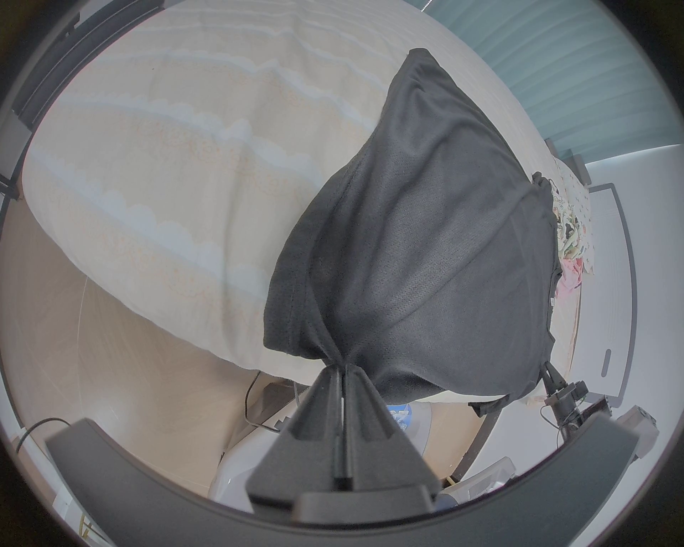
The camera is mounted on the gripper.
Camera-to-pixel column 171, row 303 range, in mm?
Answer: 81 millimeters
camera distance: pixel column 408, row 419 less than pixel column 321, row 173?
Answer: no
For this photo, is pixel column 422, row 360 or pixel column 289, row 153 closer to the camera?
Answer: pixel column 289, row 153
Please tell me the depth of pixel column 378, row 177 as seen from the camera. [mm]
Answer: 118 millimeters
Find the real distance, not the image one, between pixel column 408, row 419 and pixel column 378, row 177. [mm]
Answer: 455 millimeters
Camera distance of pixel column 370, row 223, in mm?
Answer: 117 millimeters
I'd like to know the distance between pixel column 370, row 223 and pixel column 171, row 303. [mm]
Answer: 131 millimeters
